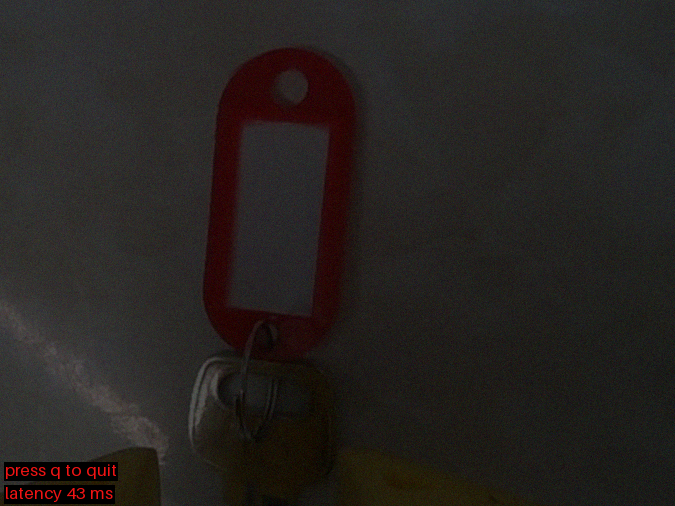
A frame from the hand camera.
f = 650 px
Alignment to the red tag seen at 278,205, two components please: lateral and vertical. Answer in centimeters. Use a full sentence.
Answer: The gripper is lined up with the red tag seen at 278,205 once it moves 0.5 cm to the right and 3.2 cm up.
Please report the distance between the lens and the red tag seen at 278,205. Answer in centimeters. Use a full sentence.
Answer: Seen from the camera, the red tag seen at 278,205 lies at a depth of 10.4 cm.
